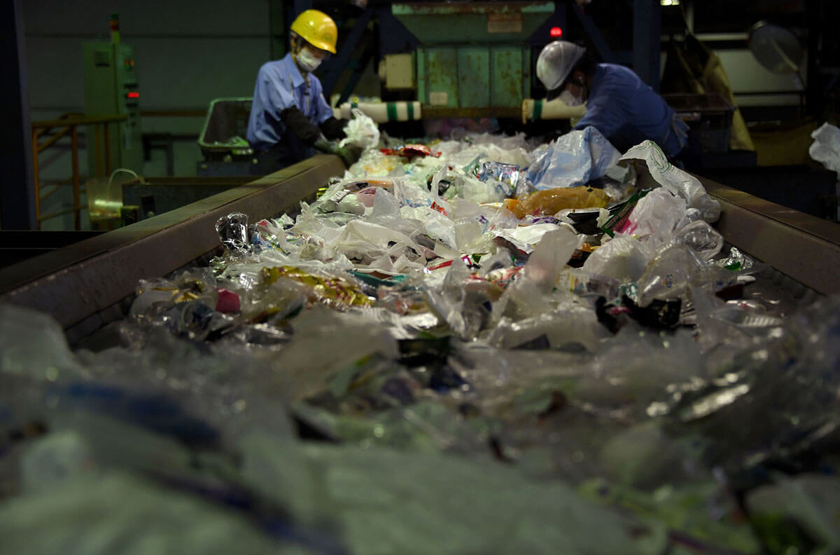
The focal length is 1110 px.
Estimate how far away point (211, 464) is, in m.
2.314
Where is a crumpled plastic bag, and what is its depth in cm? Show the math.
Pixel: (675, 179)
Edge pixels: (633, 146), (719, 216)
Span in the image = √((719 − 633)² + (216 − 146)²) = 111 px
Actual span ≈ 39.6 cm
Distance = focal length × actual span ÷ span in the image = 1110 × 39.6 ÷ 111 = 396.0 cm
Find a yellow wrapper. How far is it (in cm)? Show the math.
Pixel: (320, 286)
Edge pixels: (262, 269), (370, 303)
Span in the image = √((370 − 262)² + (303 − 269)²) = 113 px
Actual span ≈ 32.1 cm
Distance = focal length × actual span ÷ span in the image = 1110 × 32.1 ÷ 113 = 315.3 cm
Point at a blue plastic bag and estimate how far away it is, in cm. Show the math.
Pixel: (574, 160)
Edge pixels: (529, 178), (612, 144)
Span in the image = √((612 − 529)² + (178 − 144)²) = 90 px
Actual span ≈ 37.0 cm
Distance = focal length × actual span ÷ span in the image = 1110 × 37.0 ÷ 90 = 456.3 cm
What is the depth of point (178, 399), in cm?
236.8
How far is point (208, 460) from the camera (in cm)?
232.0
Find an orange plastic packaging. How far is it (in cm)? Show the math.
Pixel: (557, 201)
Edge pixels: (505, 207), (607, 195)
Span in the image = √((607 − 505)² + (207 − 195)²) = 103 px
Actual span ≈ 39.2 cm
Distance = focal length × actual span ÷ span in the image = 1110 × 39.2 ÷ 103 = 422.4 cm
